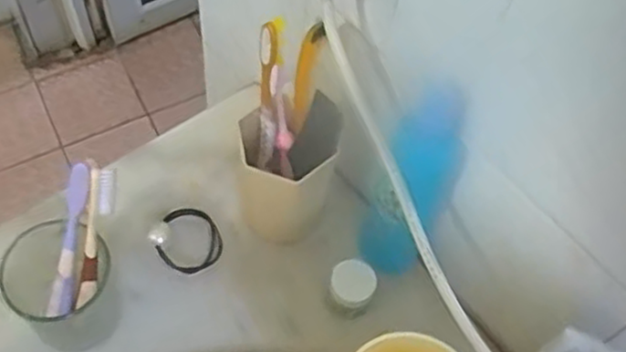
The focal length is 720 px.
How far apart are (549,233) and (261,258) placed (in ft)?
0.806

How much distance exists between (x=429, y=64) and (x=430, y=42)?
0.018m

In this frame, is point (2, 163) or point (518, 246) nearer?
point (518, 246)

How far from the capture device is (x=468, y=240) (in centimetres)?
50.4

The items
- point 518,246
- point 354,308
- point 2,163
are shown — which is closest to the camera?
point 518,246

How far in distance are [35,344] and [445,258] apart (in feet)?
1.012

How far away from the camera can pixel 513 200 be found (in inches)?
17.67

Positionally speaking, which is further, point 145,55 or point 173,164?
point 145,55

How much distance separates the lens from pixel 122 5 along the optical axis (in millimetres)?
1592

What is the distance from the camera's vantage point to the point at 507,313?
498 mm

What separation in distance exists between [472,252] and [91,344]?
11.31 inches

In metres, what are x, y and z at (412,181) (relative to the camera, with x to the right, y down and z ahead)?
(0.069, 0.003, 0.506)

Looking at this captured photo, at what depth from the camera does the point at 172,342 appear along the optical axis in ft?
1.765

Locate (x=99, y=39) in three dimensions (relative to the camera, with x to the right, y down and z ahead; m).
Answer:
(-0.496, -0.318, 1.648)

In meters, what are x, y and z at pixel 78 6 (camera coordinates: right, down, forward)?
(-0.517, -0.374, 1.559)

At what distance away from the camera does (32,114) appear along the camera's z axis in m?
1.545

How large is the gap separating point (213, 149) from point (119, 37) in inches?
43.68

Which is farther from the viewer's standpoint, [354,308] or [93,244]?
[354,308]

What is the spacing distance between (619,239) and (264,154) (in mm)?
257

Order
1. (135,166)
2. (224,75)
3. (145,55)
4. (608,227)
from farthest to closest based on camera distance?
(145,55) > (224,75) > (135,166) > (608,227)

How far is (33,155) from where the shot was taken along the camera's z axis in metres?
1.520

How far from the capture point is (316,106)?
525 mm

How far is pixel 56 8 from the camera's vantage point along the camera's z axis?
61.21 inches
